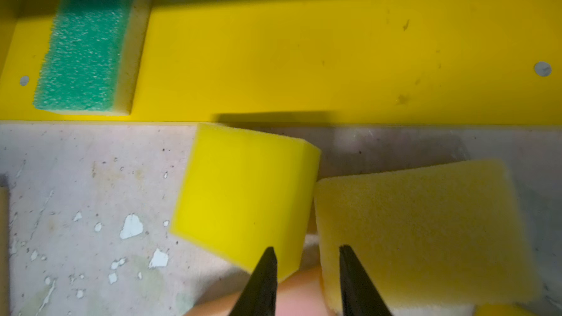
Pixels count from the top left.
Looking from the camera, where would a wedge on the green sponge near (89, 70) stop it from drifting sideways into the yellow sponge near (429, 224), left or right?

Right

If the green sponge near (89, 70) tows the yellow sponge near (429, 224) behind it, which way is the pair heading in the image, left or right?

Left

